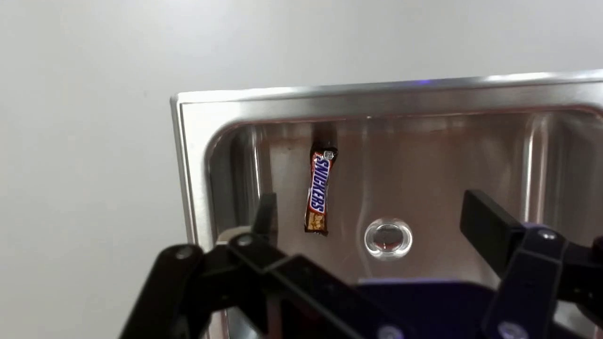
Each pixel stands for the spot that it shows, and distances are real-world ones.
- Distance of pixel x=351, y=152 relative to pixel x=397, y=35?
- 15.8 cm
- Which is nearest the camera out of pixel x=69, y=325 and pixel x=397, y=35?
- pixel x=397, y=35
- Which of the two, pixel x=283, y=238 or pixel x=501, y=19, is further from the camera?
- pixel x=283, y=238
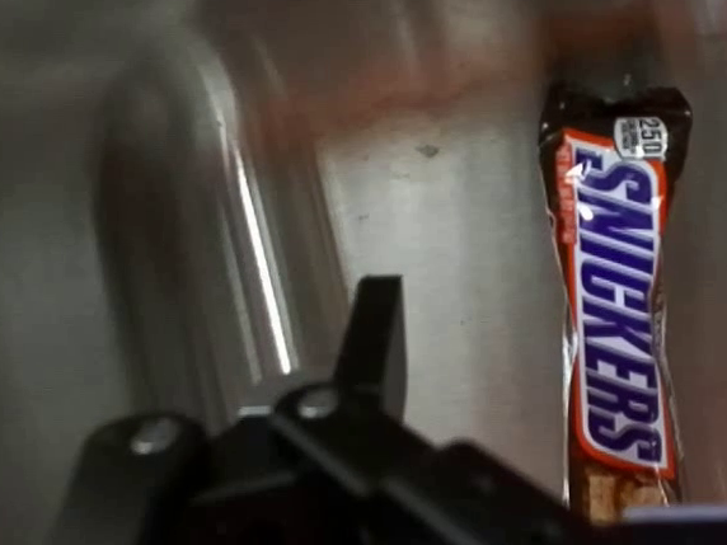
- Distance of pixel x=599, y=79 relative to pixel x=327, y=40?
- 7.3 cm
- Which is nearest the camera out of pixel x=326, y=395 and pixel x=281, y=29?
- pixel x=326, y=395
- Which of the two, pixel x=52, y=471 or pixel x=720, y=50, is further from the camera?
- pixel x=720, y=50
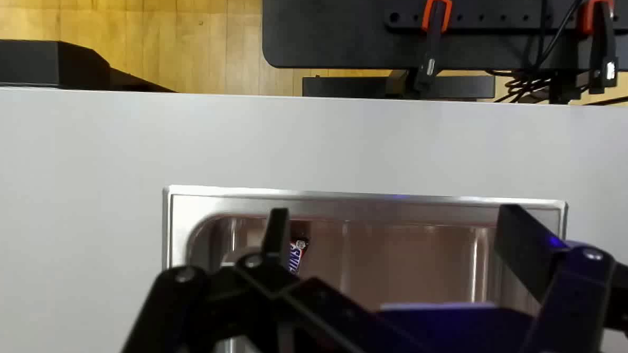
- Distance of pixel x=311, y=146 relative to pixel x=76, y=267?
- 37.3 cm
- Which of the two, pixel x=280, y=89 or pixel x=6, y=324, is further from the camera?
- pixel x=280, y=89
